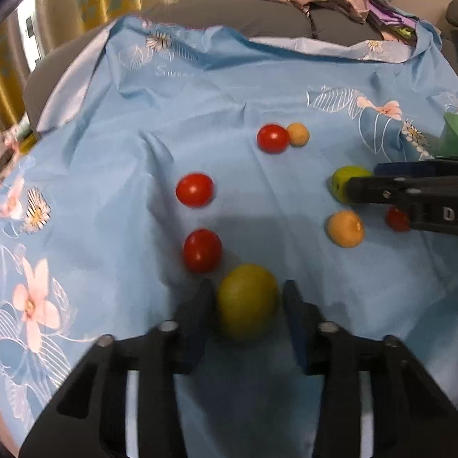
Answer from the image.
**Question:** Grasp planning: width of the yellow-green fruit? Answer in millimeters. Roughly is fine. Answer in JSON.
**Answer:** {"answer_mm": 33}

**Question:** What's the distance from my viewpoint to the yellow-green fruit? Answer in millimeters. Roughly is fine. Answer in JSON.
**Answer:** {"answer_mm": 99}

**Question:** Work out how far the yellow-green fruit at [248, 301] is from the blue floral cloth at [137, 116]. Answer in millimeters. Roughly is fine. Answer in JSON.
**Answer:** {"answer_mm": 296}

